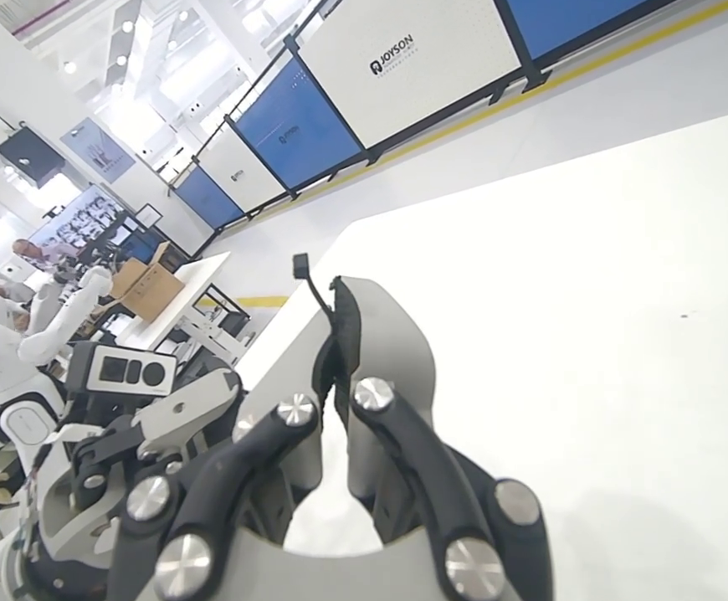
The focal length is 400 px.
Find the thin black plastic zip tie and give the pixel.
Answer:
[311, 285]

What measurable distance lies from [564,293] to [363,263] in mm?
324

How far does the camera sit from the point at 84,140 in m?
4.03

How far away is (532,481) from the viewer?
23.7cm

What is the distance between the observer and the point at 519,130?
6.531 feet

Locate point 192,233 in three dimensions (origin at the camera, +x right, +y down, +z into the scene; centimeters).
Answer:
(-229.5, -90.7, 503.1)

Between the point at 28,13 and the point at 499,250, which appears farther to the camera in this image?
the point at 28,13

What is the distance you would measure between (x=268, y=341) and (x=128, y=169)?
16.278 ft

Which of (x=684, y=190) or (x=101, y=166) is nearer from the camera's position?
(x=684, y=190)

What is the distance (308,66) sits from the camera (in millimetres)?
2869

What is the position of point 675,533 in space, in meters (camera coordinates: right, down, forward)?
(0.149, 0.111, 0.185)

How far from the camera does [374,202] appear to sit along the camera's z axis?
2589 millimetres

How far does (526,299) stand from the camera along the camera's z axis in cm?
34.2

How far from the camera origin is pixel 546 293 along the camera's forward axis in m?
0.33

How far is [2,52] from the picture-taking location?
114.36 inches

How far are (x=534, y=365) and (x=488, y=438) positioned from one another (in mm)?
66

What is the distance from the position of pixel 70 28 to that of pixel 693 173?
5.52 metres

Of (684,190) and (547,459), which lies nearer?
(547,459)
